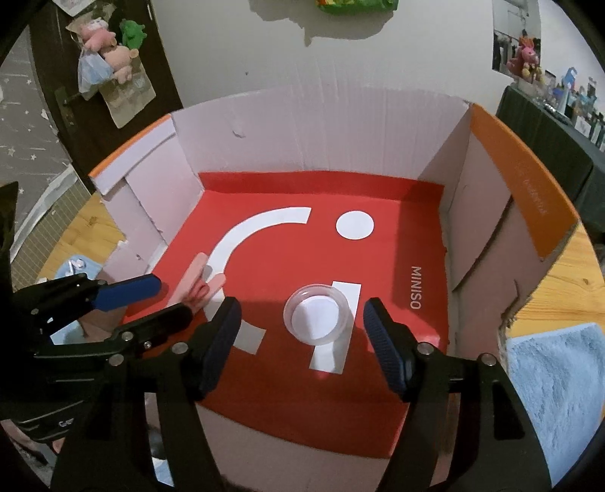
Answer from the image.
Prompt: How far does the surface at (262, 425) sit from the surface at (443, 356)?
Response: 0.105 m

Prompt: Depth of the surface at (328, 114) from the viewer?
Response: 0.166 m

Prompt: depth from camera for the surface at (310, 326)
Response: 0.143 m

